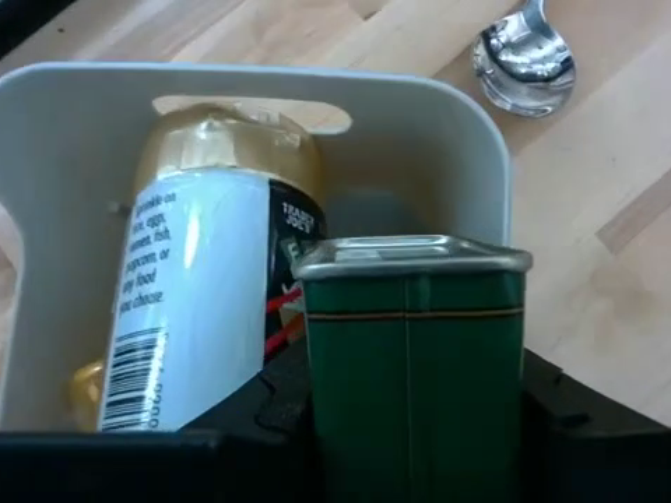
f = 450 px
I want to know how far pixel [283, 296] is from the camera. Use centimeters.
11 centimeters from the camera.
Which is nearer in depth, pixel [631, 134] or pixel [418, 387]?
Pixel [418, 387] is the nearer one.
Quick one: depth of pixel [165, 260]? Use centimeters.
I'd estimate 11 centimeters.
